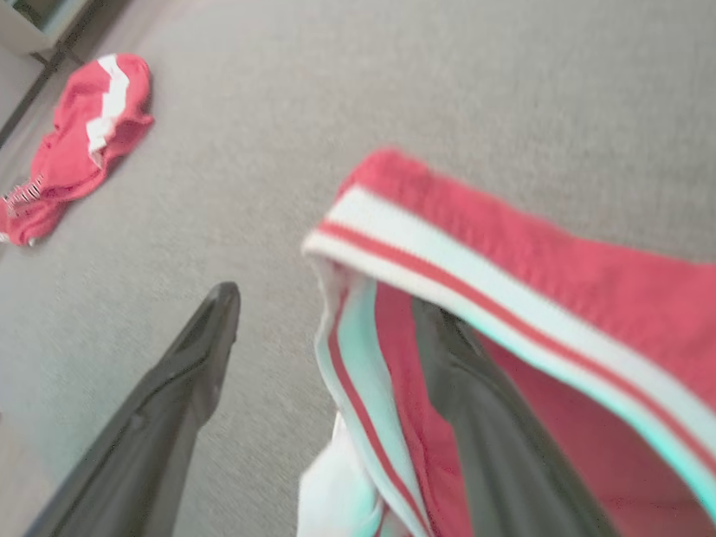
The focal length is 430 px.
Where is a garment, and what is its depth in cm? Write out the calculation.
Pixel: (99, 118)
Edges: (23, 244), (137, 56)
Span in pixels = √((137 − 23)² + (244 − 56)²) = 220 px
True span ≈ 23.1 cm
Distance = focal length × true span / span in pixels = 430 × 23.1 / 220 = 45.1 cm
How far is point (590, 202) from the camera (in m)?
0.161
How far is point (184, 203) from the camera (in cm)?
30.8
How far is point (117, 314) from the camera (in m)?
0.307
